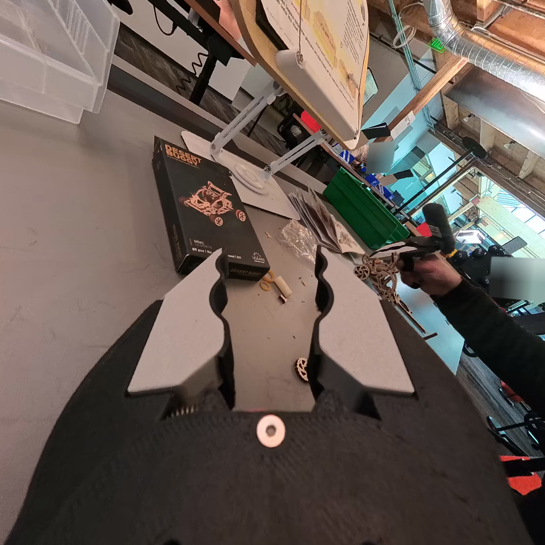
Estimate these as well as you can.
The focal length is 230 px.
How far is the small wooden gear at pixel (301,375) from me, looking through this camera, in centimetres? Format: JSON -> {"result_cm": 20.0}
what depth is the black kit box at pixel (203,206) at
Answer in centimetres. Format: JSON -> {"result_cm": 23.4}
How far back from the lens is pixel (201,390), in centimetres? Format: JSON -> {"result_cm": 6.7}
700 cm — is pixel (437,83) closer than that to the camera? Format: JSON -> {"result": true}
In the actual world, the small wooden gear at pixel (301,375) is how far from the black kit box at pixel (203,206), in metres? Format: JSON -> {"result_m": 0.187}
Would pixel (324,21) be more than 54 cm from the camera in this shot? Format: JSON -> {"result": false}
